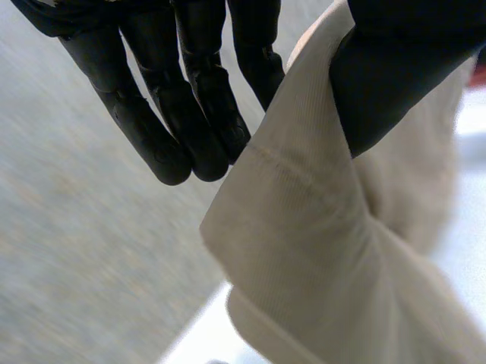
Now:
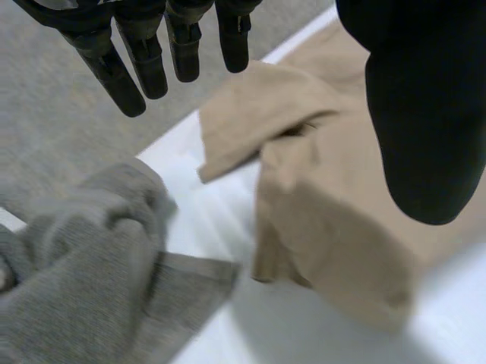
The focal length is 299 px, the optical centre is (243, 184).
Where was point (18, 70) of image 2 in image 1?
[89, 278]
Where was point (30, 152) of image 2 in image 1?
[97, 347]
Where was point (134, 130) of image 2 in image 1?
[184, 301]
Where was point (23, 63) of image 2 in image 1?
[93, 271]
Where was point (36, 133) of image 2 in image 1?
[101, 328]
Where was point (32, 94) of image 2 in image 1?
[99, 295]
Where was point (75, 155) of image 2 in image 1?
[135, 338]
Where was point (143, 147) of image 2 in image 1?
[193, 314]
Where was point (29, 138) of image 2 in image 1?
[96, 334]
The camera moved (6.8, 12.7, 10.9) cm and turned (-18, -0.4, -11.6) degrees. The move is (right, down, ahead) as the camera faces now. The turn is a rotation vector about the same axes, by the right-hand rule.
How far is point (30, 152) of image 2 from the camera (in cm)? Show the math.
In image 1: (97, 347)
Lens distortion: small
Without the rotation = (97, 347) rotated by (18, 0.4, 11.6) degrees = (95, 212)
Parallax in x = 95 - 30 = 65 px
Pixels from centre = 95 - 243 = -148 px
Depth = (focal length * move right - pixels from centre * move ahead) / parallax = (299 * 6.8 - (-148) * 10.9) / 65 = (2033.2 - (-1613.2)) / 65 = 3646.4 / 65 = 56.1 cm
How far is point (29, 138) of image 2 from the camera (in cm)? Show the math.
In image 1: (96, 334)
Lens distortion: small
Without the rotation = (96, 334) rotated by (18, 0.4, 11.6) degrees = (95, 201)
Parallax in x = 95 - 29 = 66 px
Pixels from centre = 95 - 243 = -148 px
Depth = (focal length * move right - pixels from centre * move ahead) / parallax = (299 * 6.8 - (-148) * 10.9) / 66 = (2033.2 - (-1613.2)) / 66 = 3646.4 / 66 = 55.2 cm
